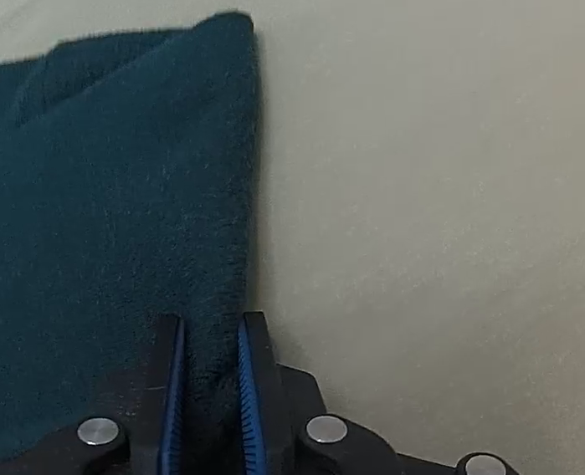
### How far away does the point at (230, 437) sit from the point where this was shot?
About 115 millimetres

### Please report how much more distance separates the camera from the point at (64, 116) than from the point at (493, 223).
About 44 millimetres

### Please compute the straight-line distance between the point at (365, 420) and the point at (493, 223).
About 61 millimetres

### Give an estimate of the distance between the point at (546, 432) and the point at (200, 223).
About 108 millimetres

### Estimate depth: the point at (126, 101).
About 172 millimetres

### distance from camera to the point at (546, 432)?
About 109 millimetres

### Guess how far the point at (365, 420) is from the lens.
About 121 millimetres

### How far do you reckon the point at (126, 101) is from the point at (64, 116)?
About 28 millimetres

